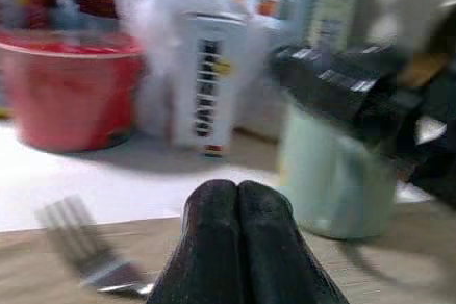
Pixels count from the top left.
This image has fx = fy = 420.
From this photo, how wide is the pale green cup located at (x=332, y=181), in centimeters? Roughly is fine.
8 cm

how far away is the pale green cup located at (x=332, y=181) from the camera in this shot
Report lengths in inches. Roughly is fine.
9 in

